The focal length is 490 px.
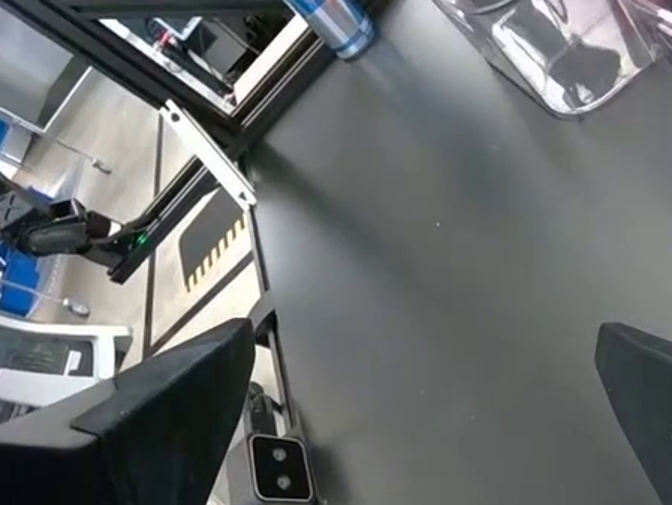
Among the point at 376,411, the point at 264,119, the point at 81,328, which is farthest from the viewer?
the point at 81,328

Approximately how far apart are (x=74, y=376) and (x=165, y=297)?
1224 mm

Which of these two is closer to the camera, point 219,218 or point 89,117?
point 219,218

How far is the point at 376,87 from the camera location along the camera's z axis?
48.0 centimetres

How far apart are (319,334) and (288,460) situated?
3.76 inches

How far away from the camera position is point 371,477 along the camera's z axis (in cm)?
29.0

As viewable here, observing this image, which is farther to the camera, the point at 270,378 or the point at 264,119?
the point at 264,119

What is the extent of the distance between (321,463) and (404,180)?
0.712 feet

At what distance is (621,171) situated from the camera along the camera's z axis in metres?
0.258

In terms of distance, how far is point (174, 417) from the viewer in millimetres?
76

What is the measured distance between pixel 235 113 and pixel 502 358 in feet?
1.636

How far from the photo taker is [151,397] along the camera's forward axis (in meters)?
0.071

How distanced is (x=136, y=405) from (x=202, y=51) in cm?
276.2

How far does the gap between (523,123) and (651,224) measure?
4.77 inches

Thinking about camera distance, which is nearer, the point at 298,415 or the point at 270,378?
the point at 298,415

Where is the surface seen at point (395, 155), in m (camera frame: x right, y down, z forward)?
(0.051, -0.082, 0.408)

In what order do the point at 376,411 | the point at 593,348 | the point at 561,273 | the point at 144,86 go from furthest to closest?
the point at 144,86 → the point at 376,411 → the point at 561,273 → the point at 593,348

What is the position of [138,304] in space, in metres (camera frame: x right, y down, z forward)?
(-1.114, 0.298, 2.869)

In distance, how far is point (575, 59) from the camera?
265mm

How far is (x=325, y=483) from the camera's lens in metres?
0.313

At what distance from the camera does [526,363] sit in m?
0.251

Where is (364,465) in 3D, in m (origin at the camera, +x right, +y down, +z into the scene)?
(0.018, 0.131, 0.298)

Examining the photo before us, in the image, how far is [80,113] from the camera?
534.8cm
